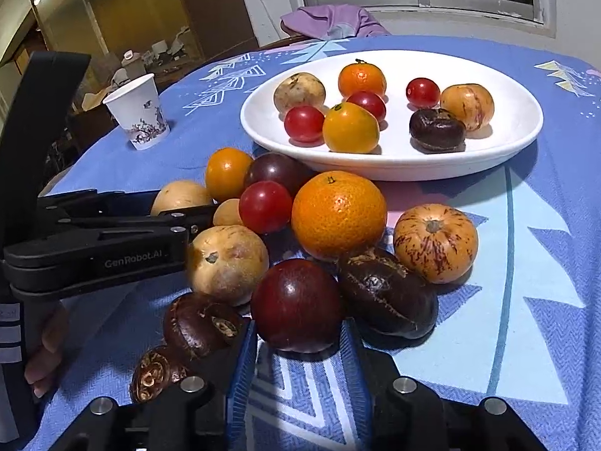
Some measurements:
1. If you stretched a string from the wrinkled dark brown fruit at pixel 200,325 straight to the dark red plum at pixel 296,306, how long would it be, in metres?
Just about 0.037 metres.
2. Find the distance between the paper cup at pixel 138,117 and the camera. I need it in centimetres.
It's 31.6 centimetres away.
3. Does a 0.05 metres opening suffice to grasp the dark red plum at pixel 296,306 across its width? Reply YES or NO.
YES
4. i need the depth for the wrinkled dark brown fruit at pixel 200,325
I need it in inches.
It's roughly 4.3 inches from the lens.
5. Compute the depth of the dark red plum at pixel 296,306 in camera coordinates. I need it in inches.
The camera is 4.3 inches from the dark red plum at pixel 296,306.
